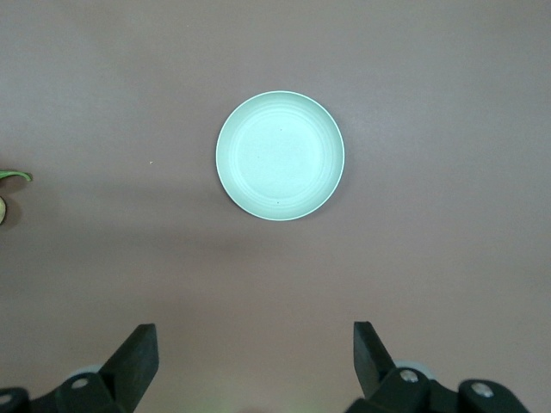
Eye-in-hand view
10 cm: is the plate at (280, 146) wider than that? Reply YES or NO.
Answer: YES
